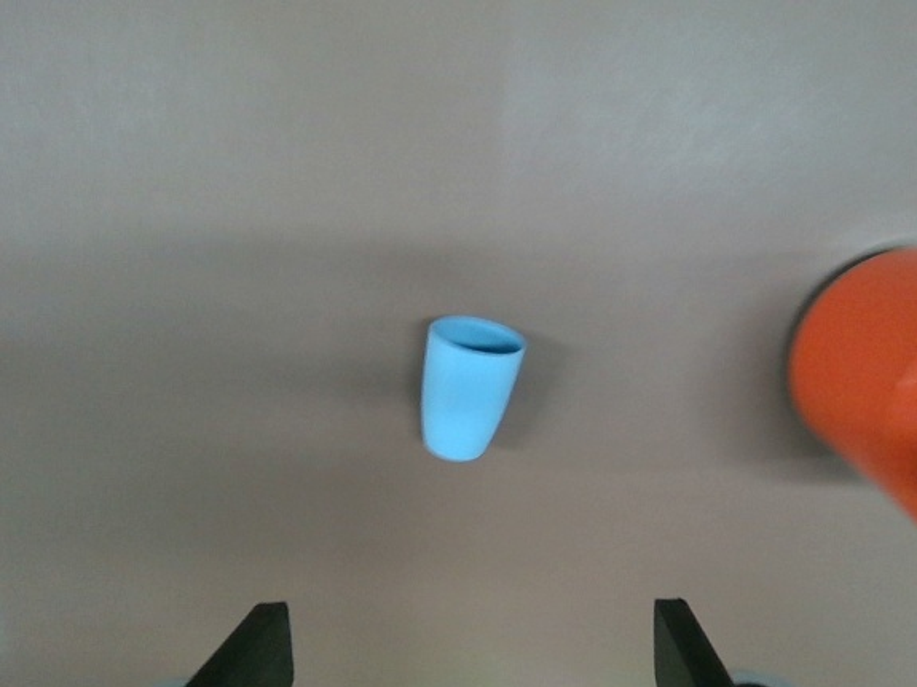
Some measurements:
If the robot turned its wrist camera as little as possible so that the can near (893,397) ended up dead centre, would it turn right or left?
Answer:
right
From the camera's viewpoint, on which side of the cup near (469,388) is the can near (893,397) not located: right or left?
Answer:
left
